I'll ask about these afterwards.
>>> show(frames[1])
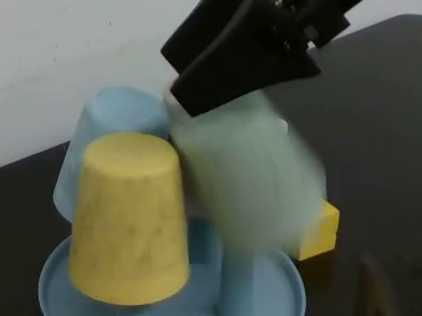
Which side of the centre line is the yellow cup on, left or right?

Left

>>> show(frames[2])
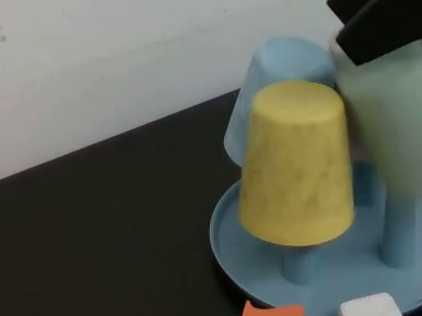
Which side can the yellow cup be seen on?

Right

